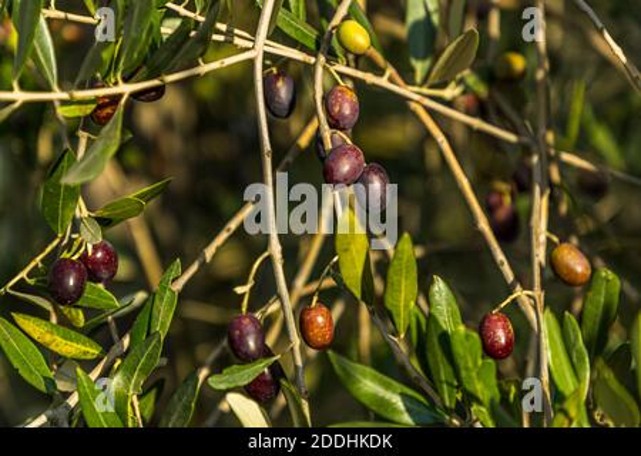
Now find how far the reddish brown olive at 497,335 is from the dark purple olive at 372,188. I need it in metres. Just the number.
0.082

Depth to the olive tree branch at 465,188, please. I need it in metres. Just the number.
0.875

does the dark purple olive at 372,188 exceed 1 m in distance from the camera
Nope

